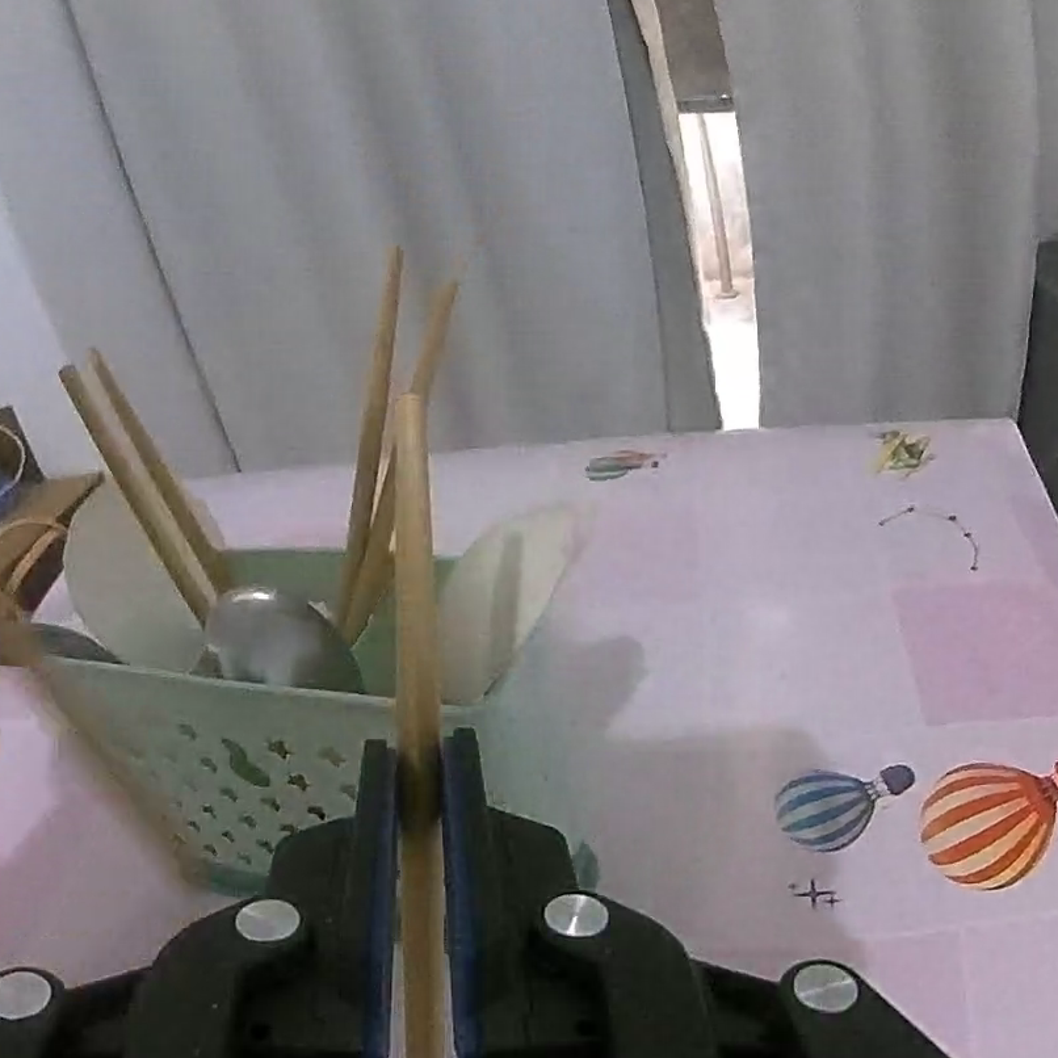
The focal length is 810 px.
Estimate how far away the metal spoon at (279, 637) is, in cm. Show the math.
Actual size ≈ 4.5 cm
Endpoints: (204, 626), (348, 648)
Size in the image = √((348 - 204)² + (648 - 626)²) = 146 px
Depth = focal length · actual size / size in the image = 810 · 4.5 / 146 = 25.0 cm
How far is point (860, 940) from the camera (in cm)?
23.6
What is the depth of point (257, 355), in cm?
135.7
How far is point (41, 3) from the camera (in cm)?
97.3
